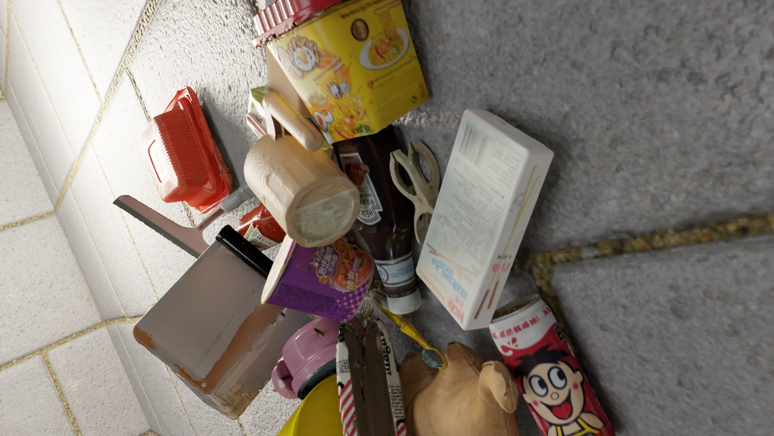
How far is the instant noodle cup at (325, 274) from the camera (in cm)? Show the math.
Opposite edges: (273, 263), (369, 287)
Physical span: about 11.0 cm
Span in the image = sqrt((369 - 273)^2 + (287 - 263)^2) = 99 px
Focal length: about 550 px
Depth = focal length * physical span / span in the image = 550 * 11.0 / 99 = 61.1 cm
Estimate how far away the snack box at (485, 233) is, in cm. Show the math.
Opposite edges: (514, 126), (444, 307)
Physical span: about 15.4 cm
Span in the image = sqrt((514 - 444)^2 + (307 - 126)^2) = 194 px
Depth = focal length * physical span / span in the image = 550 * 15.4 / 194 = 43.7 cm
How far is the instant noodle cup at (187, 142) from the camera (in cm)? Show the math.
Opposite edges: (166, 107), (211, 210)
Physical span: about 17.8 cm
Span in the image = sqrt((211 - 166)^2 + (210 - 107)^2) = 112 px
Depth = focal length * physical span / span in the image = 550 * 17.8 / 112 = 87.4 cm
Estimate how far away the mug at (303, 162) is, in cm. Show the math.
Opposite edges: (262, 104), (355, 220)
Physical span: about 14.4 cm
Span in the image = sqrt((355 - 262)^2 + (220 - 104)^2) = 149 px
Depth = focal length * physical span / span in the image = 550 * 14.4 / 149 = 53.2 cm
